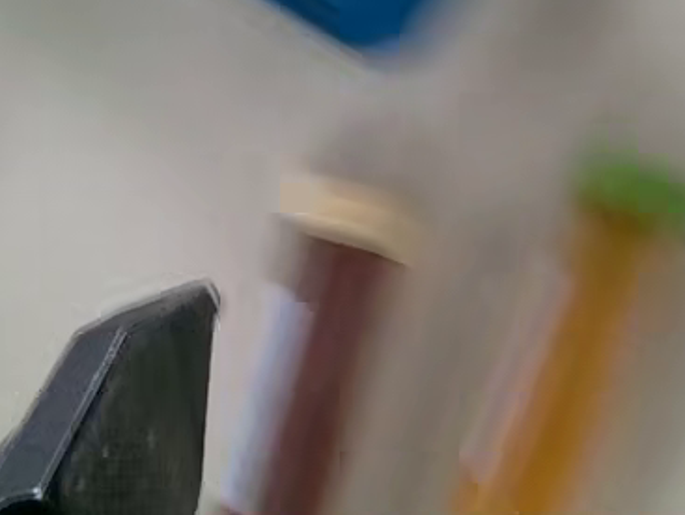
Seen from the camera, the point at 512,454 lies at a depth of 7.2 in.
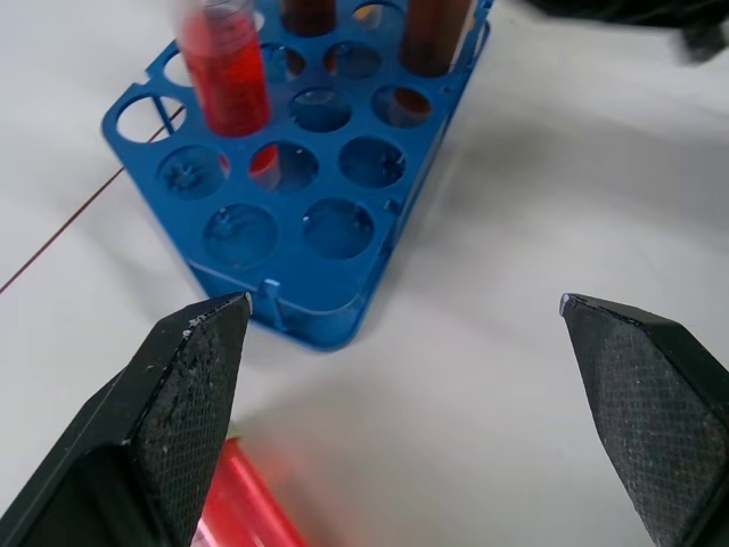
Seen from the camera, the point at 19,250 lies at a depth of 8.7 in.
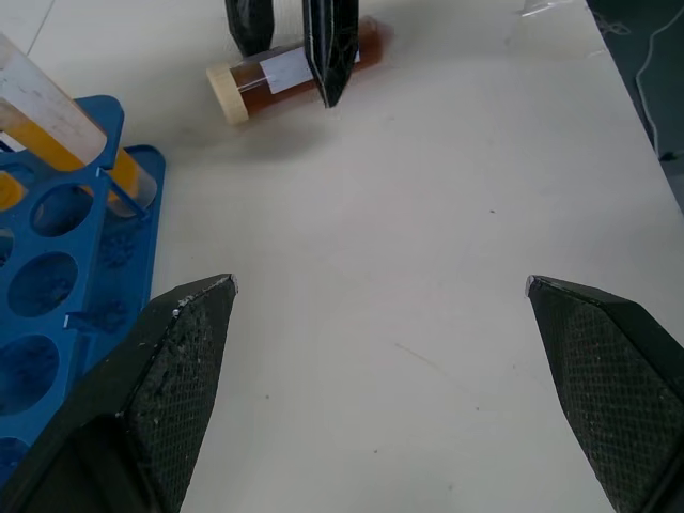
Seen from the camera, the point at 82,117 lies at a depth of 7.2 in.
